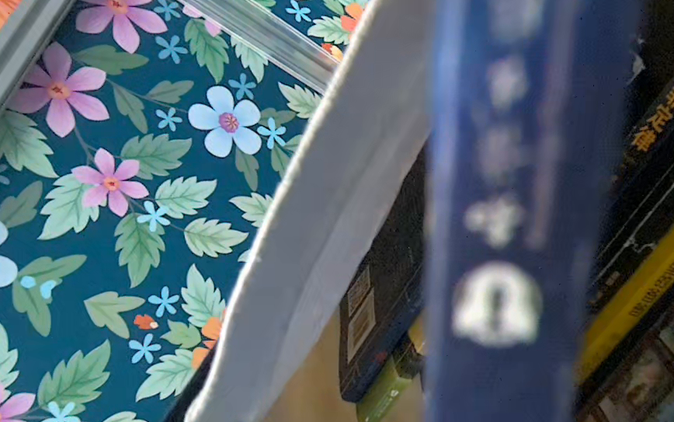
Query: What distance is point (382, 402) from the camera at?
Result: roughly 26.1 centimeters
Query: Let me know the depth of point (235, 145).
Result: roughly 72.7 centimeters
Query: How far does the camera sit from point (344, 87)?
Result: roughly 10.6 centimeters
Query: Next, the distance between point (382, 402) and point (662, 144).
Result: roughly 17.3 centimeters
